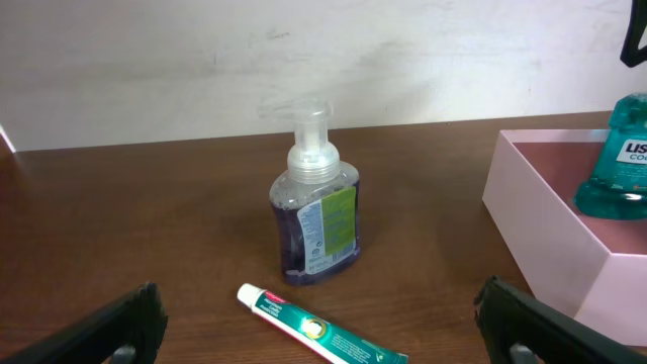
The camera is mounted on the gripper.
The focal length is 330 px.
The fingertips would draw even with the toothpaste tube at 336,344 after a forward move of 9.3 centimeters.
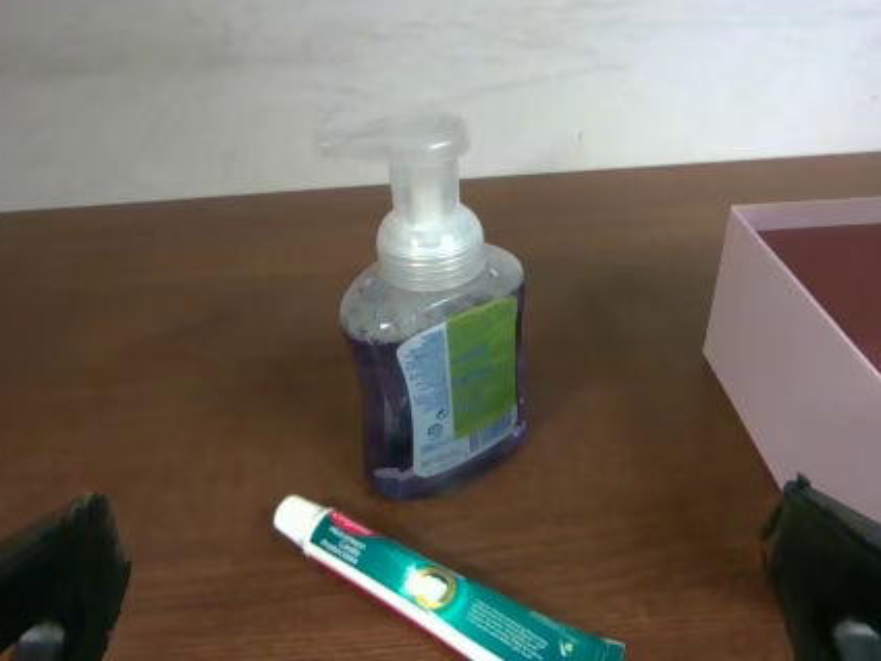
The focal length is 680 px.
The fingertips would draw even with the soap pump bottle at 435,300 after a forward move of 15.7 centimeters.
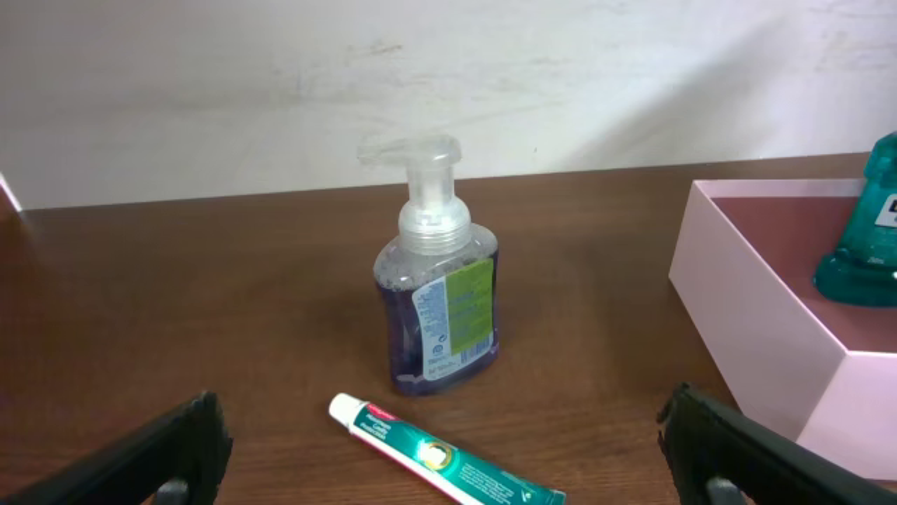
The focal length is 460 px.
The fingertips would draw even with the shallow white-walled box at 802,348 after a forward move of 10.4 centimeters.
